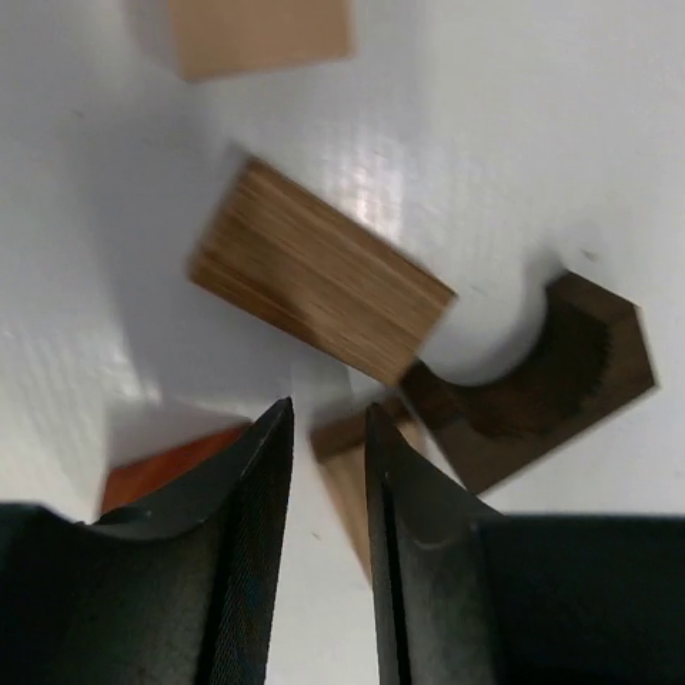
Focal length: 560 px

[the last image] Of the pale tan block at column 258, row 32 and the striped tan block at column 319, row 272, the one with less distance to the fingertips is the striped tan block.
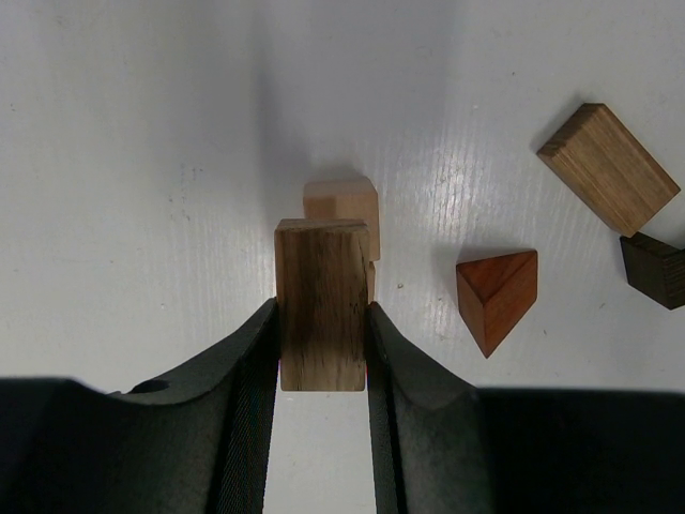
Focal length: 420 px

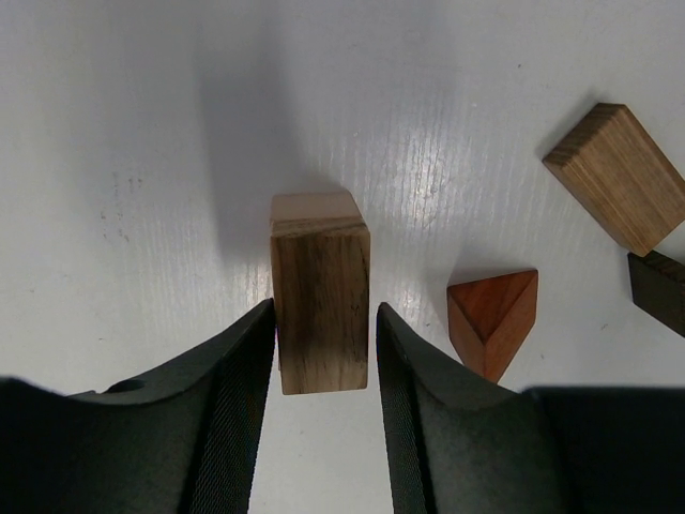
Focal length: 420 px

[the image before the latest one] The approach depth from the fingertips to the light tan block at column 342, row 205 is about 0.038 m.
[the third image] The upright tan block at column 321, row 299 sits 0.022 m from the gripper's fingertips.
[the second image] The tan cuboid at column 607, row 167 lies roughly 0.138 m from the fingertips.
